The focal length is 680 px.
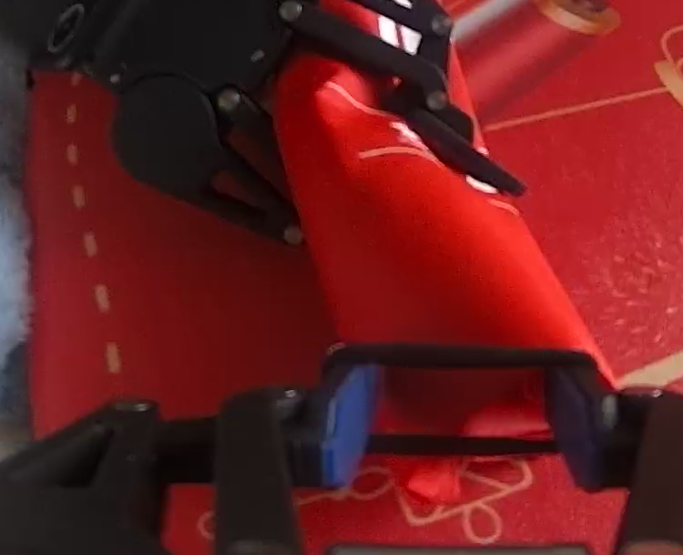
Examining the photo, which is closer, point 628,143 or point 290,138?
point 290,138

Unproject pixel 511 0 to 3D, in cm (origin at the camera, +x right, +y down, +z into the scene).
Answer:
(9.8, -16.4, 36.9)

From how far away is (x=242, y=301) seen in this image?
282 mm

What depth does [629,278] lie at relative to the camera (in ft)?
0.906

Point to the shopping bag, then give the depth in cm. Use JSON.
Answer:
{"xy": [422, 248], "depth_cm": 17.5}

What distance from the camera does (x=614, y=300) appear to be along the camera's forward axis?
10.70 inches

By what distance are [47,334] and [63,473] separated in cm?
22.0

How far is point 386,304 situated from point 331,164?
4.8 centimetres

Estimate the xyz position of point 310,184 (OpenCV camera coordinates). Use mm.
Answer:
(-9, -28, 203)

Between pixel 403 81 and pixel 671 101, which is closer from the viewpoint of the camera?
pixel 403 81

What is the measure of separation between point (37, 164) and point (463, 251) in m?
0.251

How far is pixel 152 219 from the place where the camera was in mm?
305

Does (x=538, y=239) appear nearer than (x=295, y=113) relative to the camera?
No

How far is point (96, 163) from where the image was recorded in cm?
32.3

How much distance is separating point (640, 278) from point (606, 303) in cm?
2.2

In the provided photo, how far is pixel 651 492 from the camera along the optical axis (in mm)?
67

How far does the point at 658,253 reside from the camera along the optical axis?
0.281 m

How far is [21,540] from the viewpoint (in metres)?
0.061
